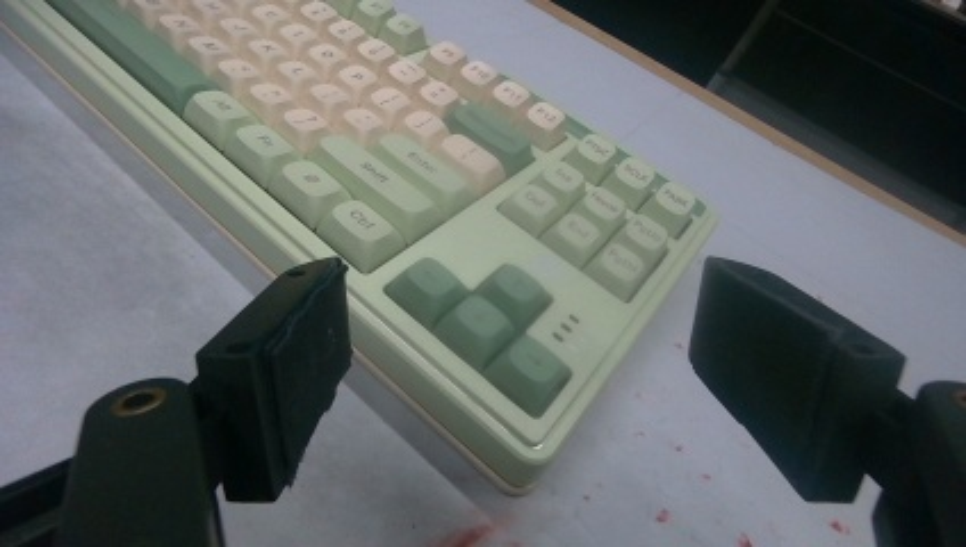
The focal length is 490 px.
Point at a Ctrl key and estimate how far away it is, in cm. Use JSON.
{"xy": [363, 238], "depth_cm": 14.7}
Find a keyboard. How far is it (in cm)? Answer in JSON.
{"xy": [361, 147], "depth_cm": 17.4}
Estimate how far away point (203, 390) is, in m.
0.065
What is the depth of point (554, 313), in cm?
15.5
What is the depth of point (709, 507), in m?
0.152
